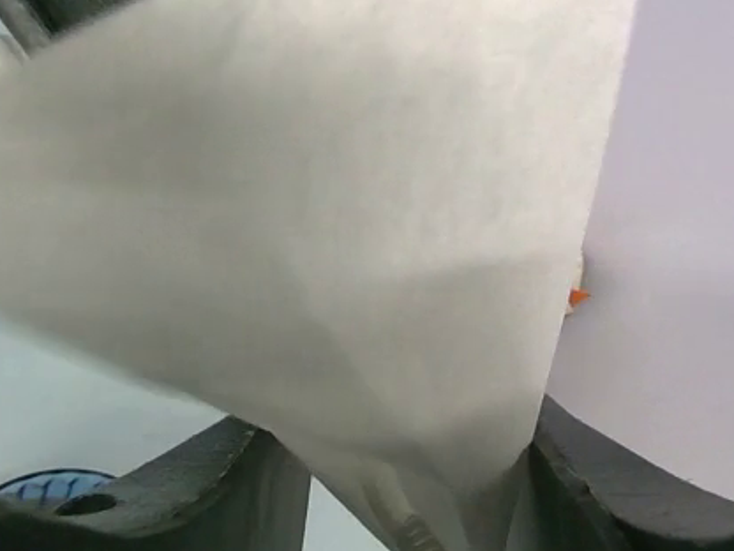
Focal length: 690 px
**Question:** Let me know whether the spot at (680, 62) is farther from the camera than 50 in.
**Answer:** no

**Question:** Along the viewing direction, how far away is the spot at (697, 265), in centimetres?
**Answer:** 60.4

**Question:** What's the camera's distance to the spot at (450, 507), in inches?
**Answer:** 4.6

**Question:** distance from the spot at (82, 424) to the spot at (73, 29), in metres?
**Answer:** 0.428

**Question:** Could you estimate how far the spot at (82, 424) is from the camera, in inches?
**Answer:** 18.6

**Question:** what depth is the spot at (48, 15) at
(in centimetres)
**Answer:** 9.6

